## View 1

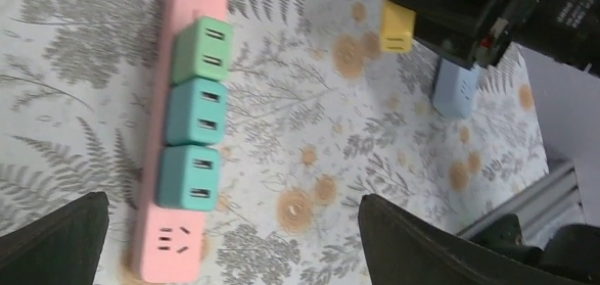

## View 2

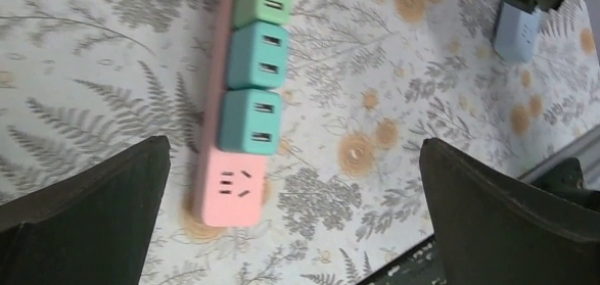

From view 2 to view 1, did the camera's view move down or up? up
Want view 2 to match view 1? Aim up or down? up
